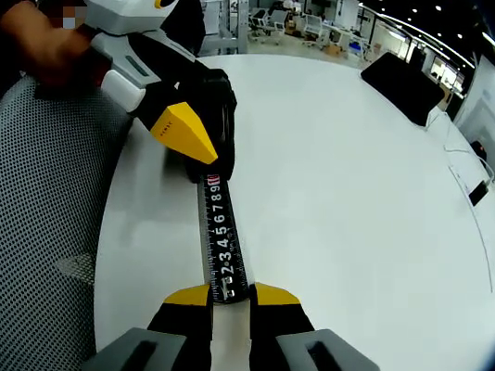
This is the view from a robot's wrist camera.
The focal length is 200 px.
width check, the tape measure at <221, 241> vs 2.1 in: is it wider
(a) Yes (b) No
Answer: (b)
